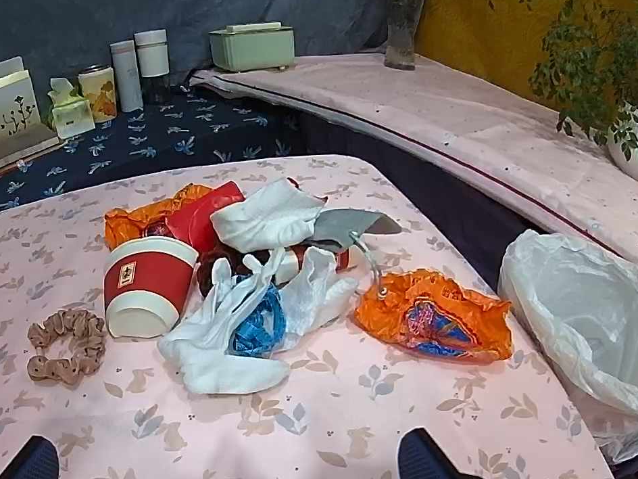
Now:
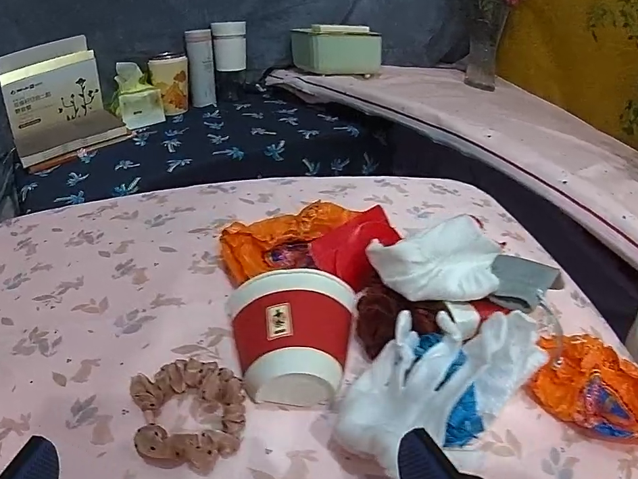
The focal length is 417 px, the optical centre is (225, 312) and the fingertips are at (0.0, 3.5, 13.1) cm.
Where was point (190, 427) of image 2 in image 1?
[66, 356]
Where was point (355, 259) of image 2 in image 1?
[206, 226]
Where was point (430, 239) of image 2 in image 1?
[253, 201]
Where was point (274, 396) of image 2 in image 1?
[126, 331]
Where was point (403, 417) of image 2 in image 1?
[206, 336]
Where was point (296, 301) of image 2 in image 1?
[141, 259]
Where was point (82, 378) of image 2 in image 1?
[0, 333]
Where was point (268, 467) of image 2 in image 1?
[117, 381]
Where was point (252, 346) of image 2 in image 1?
[110, 296]
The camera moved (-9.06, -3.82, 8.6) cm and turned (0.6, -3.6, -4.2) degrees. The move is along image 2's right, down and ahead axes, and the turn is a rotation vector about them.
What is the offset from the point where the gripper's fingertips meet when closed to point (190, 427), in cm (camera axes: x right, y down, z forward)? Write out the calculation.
Match in image 1: (66, 356)
Lens distortion: too large to triangulate
Estimated depth ≈ 24.7 cm
Right of the camera ≈ -2.1 cm
Down from the camera ≈ 7.0 cm
From the fingertips = (right, down, depth) − fingertips = (-2.1, 7.0, 24.7) − (0.0, 3.5, 13.1) = (-2.1, 3.5, 11.6) cm
If I closed now, would that point be between the fingertips? no
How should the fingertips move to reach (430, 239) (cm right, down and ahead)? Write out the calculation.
Match in image 1: (253, 201)
Lens distortion: too large to triangulate
Estimated depth ≈ 26.1 cm
Right of the camera ≈ 14.3 cm
Down from the camera ≈ -5.1 cm
From the fingertips = (right, down, depth) − fingertips = (14.3, -5.1, 26.1) − (0.0, 3.5, 13.1) = (14.3, -8.6, 13.0) cm
If I closed now, would that point be between the fingertips? no
